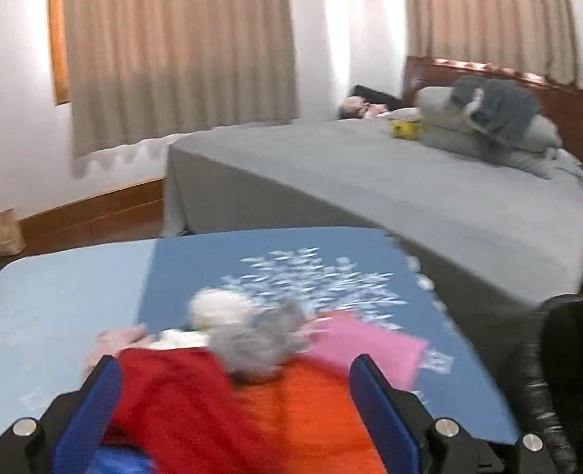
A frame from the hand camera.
(1) So which is further, point (348,87) or point (111,94)?
A. point (111,94)
B. point (348,87)
Solution: B
(2) Range to point (122,58)?
A. 1.4 feet
B. 10.4 feet
C. 5.3 feet
D. 2.7 feet
Solution: C
(3) Could you estimate how far point (266,123) is from the camera?
A. 23.9 feet
B. 13.8 feet
C. 7.9 feet
D. 41.6 feet
Solution: C
(4) Could you estimate how far point (29,113) is from the camera?
A. 4.7 feet
B. 9.0 feet
Solution: A
